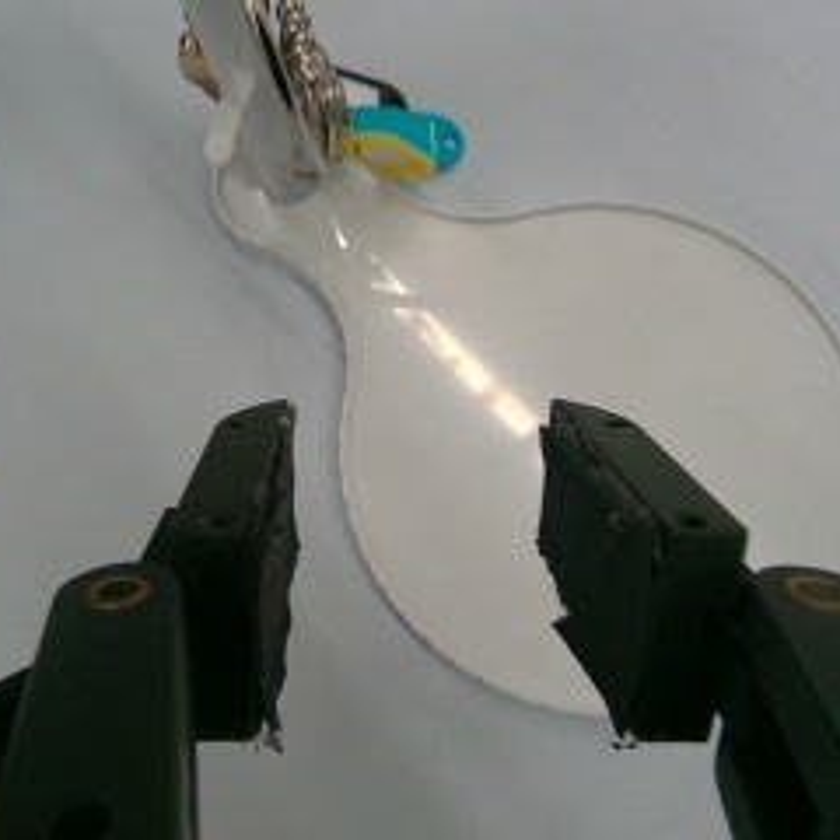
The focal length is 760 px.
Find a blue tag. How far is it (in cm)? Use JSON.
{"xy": [411, 134], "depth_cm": 27.6}
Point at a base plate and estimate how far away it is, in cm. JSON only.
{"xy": [666, 351], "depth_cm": 26.1}
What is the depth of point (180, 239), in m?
0.295
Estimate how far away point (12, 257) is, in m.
0.303
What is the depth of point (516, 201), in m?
0.282
